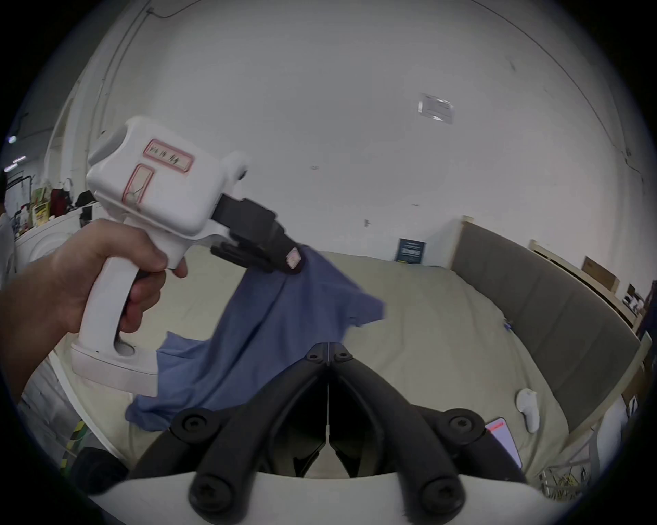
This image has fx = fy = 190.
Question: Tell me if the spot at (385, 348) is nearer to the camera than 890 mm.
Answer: Yes.

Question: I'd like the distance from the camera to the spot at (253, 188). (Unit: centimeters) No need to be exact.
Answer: 109 cm.

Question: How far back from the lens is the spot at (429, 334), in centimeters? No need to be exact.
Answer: 51 cm.

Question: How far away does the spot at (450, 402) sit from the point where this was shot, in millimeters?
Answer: 304 mm.

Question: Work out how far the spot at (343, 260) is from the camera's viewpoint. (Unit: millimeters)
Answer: 1018 mm.

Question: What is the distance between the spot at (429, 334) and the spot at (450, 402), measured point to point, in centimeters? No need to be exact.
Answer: 23 cm.

